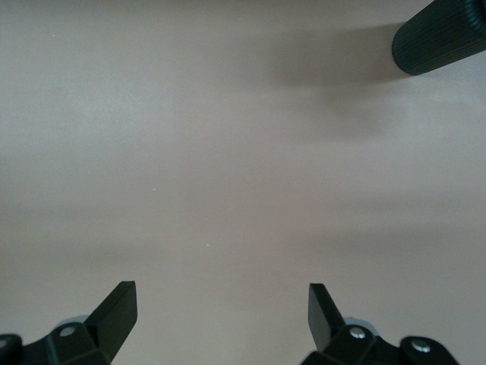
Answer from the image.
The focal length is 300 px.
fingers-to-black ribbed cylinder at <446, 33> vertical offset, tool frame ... Up 229 mm
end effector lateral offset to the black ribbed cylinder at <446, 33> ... Right 276 mm
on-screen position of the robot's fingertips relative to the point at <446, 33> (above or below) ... Below
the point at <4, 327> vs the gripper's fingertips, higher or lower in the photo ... Lower
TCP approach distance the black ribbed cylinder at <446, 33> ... 242 mm
